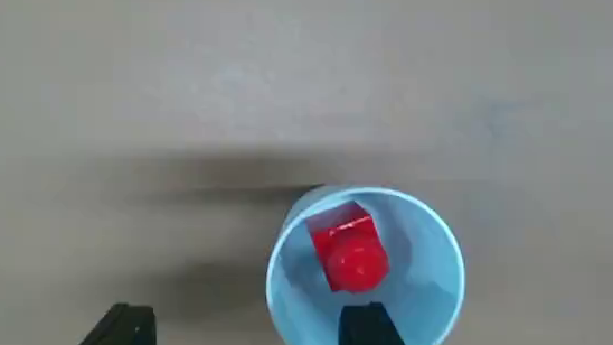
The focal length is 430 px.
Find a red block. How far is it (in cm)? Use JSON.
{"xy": [351, 250], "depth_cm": 19.7}
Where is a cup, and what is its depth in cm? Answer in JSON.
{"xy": [422, 286], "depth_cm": 19.0}
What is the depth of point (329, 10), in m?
0.232
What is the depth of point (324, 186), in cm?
23.6
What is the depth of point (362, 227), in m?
0.206
